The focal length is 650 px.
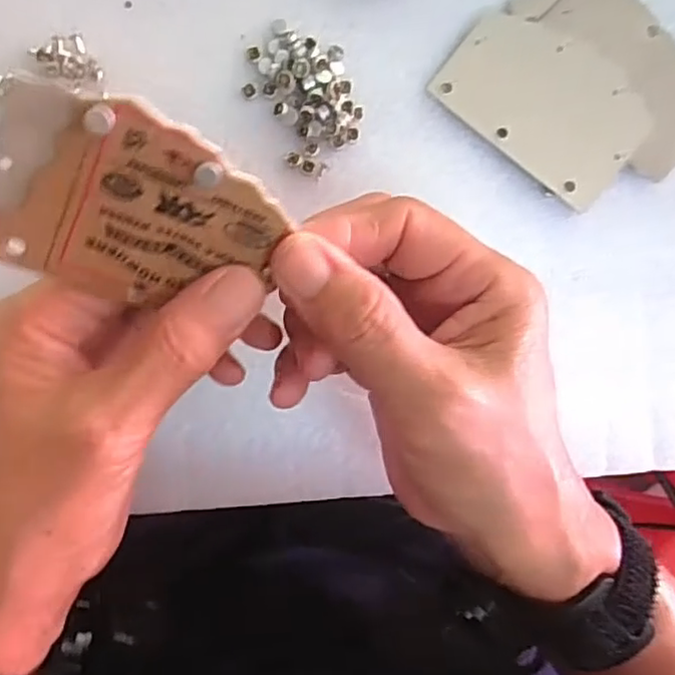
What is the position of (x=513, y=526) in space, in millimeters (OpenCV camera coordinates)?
(51, 57, 198)

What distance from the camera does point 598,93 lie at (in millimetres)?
296

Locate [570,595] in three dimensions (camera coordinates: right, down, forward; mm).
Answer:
(73, 83, 212)

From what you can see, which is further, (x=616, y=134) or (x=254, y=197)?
(x=616, y=134)

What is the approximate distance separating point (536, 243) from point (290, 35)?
136 millimetres

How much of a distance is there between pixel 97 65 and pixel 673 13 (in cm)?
26.1

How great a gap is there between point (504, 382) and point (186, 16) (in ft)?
0.65

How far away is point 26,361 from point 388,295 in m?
0.11

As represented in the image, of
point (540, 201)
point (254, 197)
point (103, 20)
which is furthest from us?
point (540, 201)

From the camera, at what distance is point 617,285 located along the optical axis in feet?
0.98

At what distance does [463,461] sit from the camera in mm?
186

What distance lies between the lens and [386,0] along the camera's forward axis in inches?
11.25

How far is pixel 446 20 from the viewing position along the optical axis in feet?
0.95

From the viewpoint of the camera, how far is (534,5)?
298mm

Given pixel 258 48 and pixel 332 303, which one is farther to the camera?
pixel 258 48

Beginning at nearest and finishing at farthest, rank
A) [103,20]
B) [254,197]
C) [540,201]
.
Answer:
[254,197]
[103,20]
[540,201]

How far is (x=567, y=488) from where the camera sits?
20.7 cm

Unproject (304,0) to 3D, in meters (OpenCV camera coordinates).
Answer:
(-0.015, -0.140, 0.279)

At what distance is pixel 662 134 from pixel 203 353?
231 mm

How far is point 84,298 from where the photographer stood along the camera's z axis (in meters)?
0.19

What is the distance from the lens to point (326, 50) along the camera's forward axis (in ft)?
0.91

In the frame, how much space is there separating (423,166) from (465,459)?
0.15 metres

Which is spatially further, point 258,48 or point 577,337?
point 577,337
